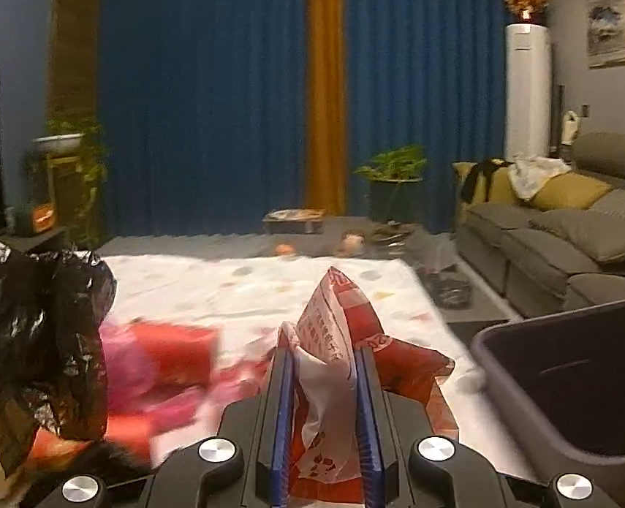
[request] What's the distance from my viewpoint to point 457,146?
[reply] 3.269m
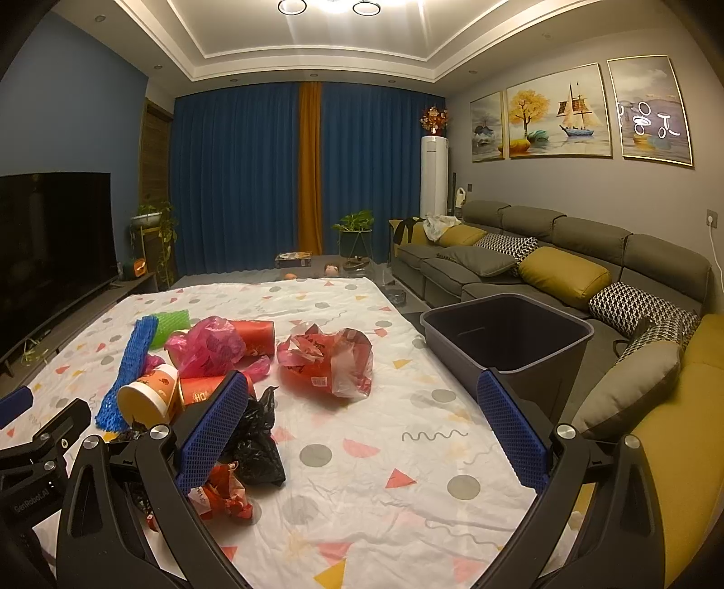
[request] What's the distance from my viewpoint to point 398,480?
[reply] 0.216m
